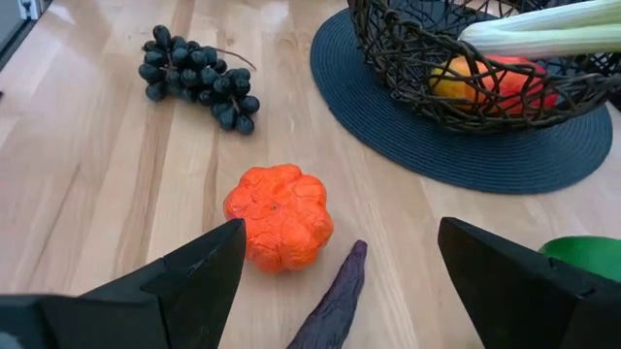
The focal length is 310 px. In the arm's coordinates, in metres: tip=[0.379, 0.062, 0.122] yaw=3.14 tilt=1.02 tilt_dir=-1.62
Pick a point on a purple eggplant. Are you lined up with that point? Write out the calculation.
Purple eggplant: at (334, 297)
Going straight down, the gripper lands at: (315, 312)
Error right in the image ≈ 0.012 m
Error up in the image ≈ 0.011 m
Image right, in the arm's axes = (cos(yaw), sin(yaw)) = (cos(3.14), sin(3.14)) = (-1.000, 0.002)
Image up, in the arm's axes = (-sin(yaw), cos(yaw)) = (-0.002, -1.000)
Move = error right · image right + error up · image up = 0.012 · (-1.000, 0.002) + 0.011 · (-0.002, -1.000) = (-0.012, -0.011) m
New position = tip + move = (0.379, 0.062) + (-0.012, -0.011) = (0.367, 0.051) m
Distance to move = √((-0.012)² + (-0.011)²) = 0.016 m
Lined up (within 0.02 m)? 0.016 < 0.02, so yes
